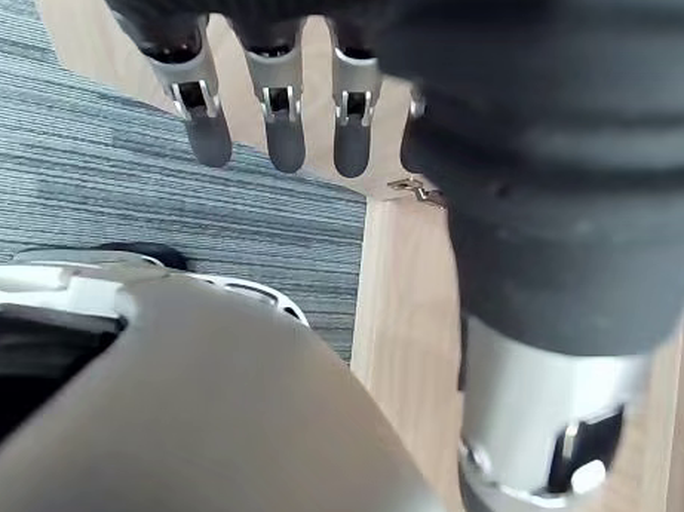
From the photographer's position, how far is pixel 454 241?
0.079 m

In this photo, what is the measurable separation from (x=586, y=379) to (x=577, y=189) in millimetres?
31

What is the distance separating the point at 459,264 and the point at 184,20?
6.2 cm

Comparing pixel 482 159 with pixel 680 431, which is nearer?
pixel 482 159

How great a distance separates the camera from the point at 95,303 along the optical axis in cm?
11.4

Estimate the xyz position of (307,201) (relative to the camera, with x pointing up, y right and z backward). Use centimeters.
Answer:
(8.4, -5.1, -68.2)

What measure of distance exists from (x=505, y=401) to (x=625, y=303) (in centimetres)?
2.6

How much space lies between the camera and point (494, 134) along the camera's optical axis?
6.5 cm

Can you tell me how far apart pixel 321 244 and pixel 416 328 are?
0.636 feet

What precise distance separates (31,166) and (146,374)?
1.884ft

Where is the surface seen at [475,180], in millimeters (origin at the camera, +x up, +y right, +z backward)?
(11, 20, -66)

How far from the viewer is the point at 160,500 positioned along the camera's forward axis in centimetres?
6.9

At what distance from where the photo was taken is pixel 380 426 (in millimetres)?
99

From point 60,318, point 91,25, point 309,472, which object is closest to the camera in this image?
point 309,472

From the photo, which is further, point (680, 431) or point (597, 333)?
point (680, 431)

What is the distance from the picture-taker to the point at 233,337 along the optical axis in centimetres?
10.7

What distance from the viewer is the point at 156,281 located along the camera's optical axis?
12.4 cm

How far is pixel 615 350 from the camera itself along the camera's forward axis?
69 mm

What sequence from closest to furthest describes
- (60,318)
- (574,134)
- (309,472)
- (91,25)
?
1. (574,134)
2. (309,472)
3. (60,318)
4. (91,25)

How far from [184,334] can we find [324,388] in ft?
0.114

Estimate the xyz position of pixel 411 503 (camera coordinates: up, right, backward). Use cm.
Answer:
(-4.5, 1.3, -8.3)

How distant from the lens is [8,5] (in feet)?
1.725

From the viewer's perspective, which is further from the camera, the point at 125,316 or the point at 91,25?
the point at 91,25
